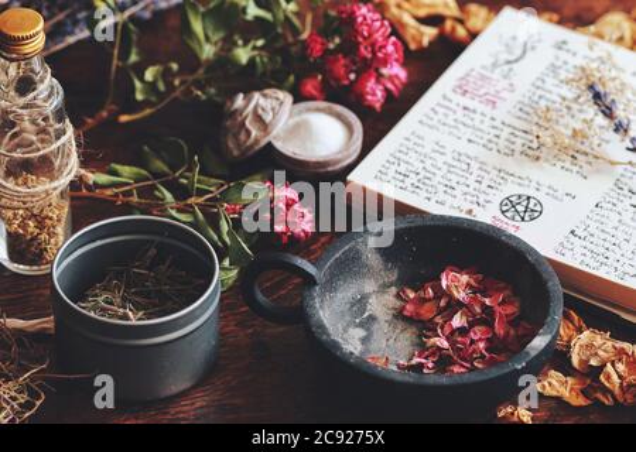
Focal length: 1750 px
Exceeds 0.05 meters in width: the black metal cup? True or false?
true
I'm curious how long the wooden lid at (253,120) is. In m, please.
0.043 meters
How far into the scene is the black cast iron pan, counting from the camera? In m, please.
0.821 meters
Which one is more distant from the lens: the small wooden container or the black metal cup?
the small wooden container
Depth reading at the leafy branch at (185,197)? In m, please.
0.886 meters
